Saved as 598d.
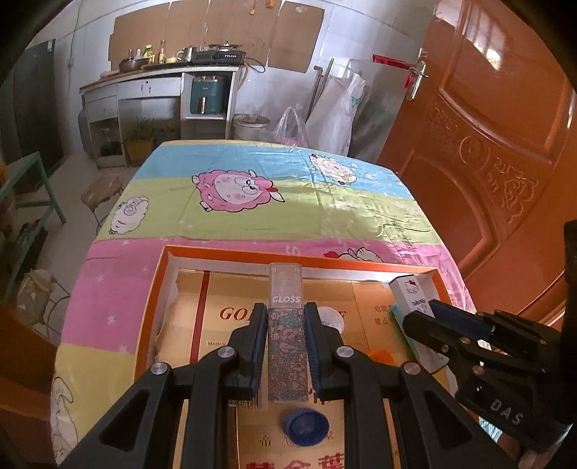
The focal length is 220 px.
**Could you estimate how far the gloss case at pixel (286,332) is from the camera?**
10.9 centimeters

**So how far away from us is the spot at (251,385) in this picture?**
6.7 centimeters

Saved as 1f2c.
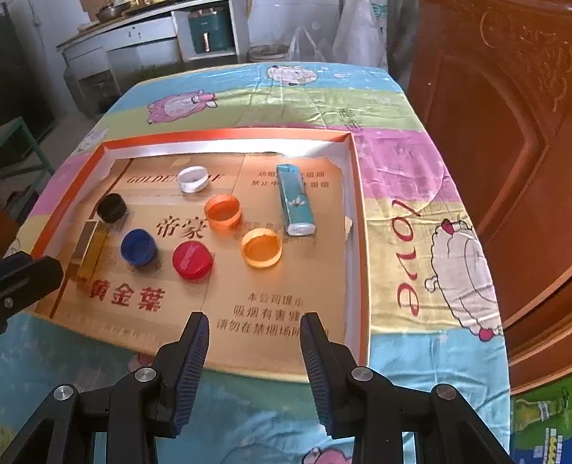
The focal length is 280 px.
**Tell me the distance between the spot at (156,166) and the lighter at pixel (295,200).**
17.8 centimeters

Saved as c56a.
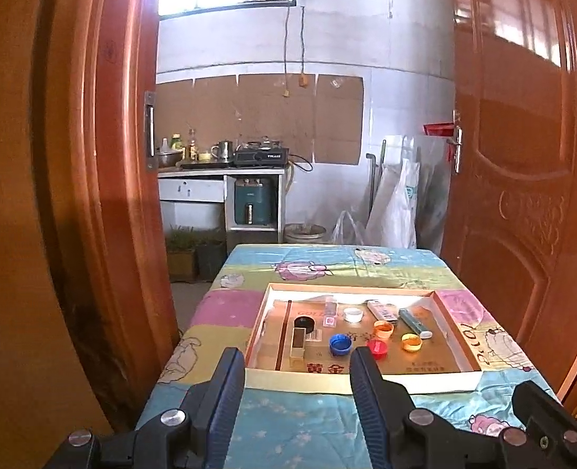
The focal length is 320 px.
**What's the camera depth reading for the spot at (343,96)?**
215.1 centimeters

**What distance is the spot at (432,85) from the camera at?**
206.9 centimeters

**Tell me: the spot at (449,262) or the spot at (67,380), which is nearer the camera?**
the spot at (67,380)

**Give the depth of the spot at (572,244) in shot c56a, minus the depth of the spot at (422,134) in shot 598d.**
-9.2 centimeters

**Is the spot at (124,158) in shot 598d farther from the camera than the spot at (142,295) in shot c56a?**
yes

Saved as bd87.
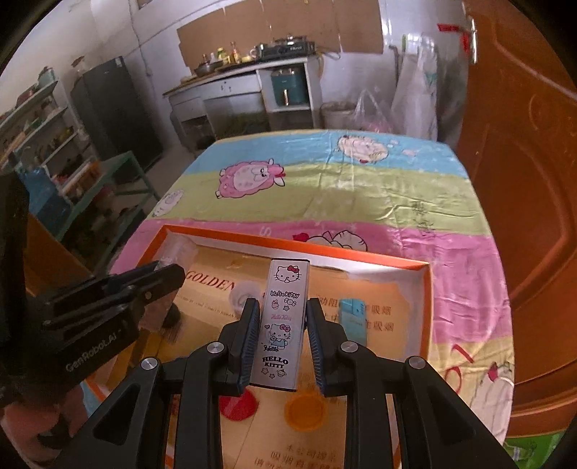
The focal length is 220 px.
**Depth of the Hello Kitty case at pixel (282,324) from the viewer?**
11.3 centimeters

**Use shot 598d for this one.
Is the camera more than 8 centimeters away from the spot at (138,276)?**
yes

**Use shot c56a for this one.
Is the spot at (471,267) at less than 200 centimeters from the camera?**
yes

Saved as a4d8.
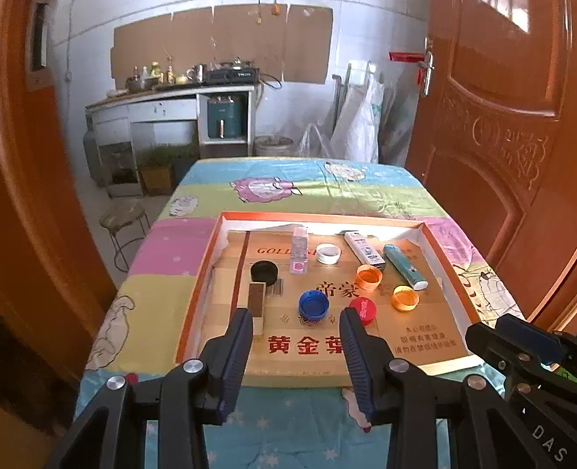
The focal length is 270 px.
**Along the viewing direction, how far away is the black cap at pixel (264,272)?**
29.0 centimeters

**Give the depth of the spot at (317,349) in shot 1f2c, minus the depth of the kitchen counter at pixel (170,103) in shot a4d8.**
-130.0 centimeters

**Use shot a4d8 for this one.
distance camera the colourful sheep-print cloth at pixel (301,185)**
51.1 centimeters

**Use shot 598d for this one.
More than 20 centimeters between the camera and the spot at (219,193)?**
yes

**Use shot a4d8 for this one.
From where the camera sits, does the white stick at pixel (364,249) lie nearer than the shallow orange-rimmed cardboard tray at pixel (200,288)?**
no

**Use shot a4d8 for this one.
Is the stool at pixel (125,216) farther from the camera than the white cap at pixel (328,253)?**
yes

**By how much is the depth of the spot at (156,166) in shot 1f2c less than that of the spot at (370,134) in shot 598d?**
93.1 centimeters

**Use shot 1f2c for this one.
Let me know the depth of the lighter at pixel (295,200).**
23.5 centimeters

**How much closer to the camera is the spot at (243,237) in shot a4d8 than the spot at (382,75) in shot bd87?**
84.4 centimeters

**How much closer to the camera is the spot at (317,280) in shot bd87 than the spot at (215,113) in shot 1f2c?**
16.7 centimeters

